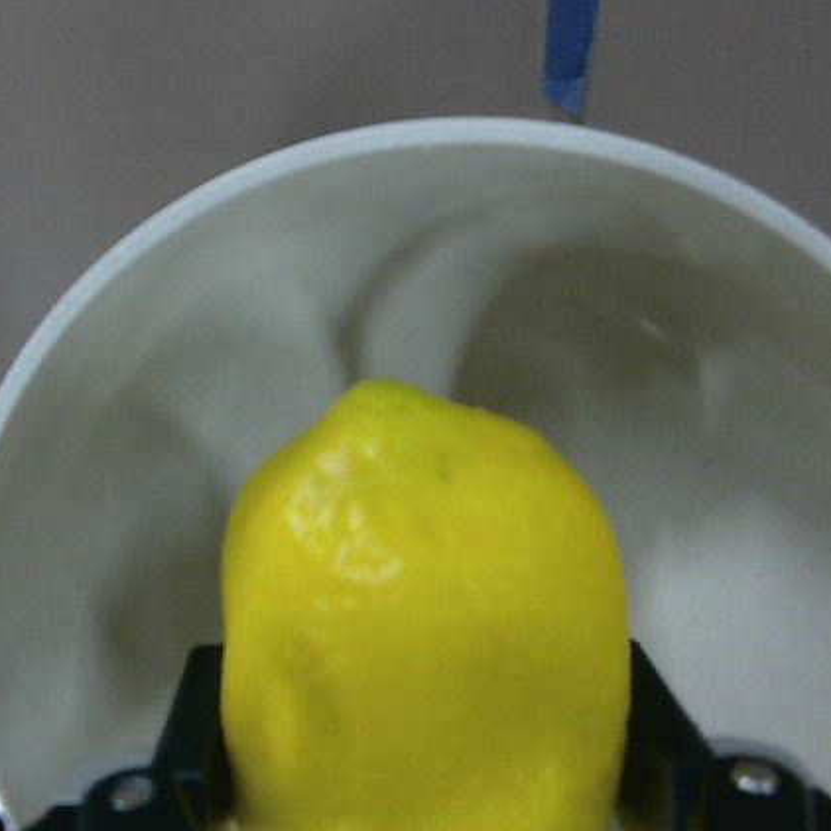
From the gripper's perspective, how far above or below its aim is the lemon? (in mm) Roughly is fine.
up 24
Relative to my fingertips, how far to the side is the bowl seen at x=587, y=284? (in mm) Roughly is fine.
right 35
How far should the fingers shift up or down, in the wrist frame, to be in line with the bowl? (in mm) Roughly is fine.
up 70
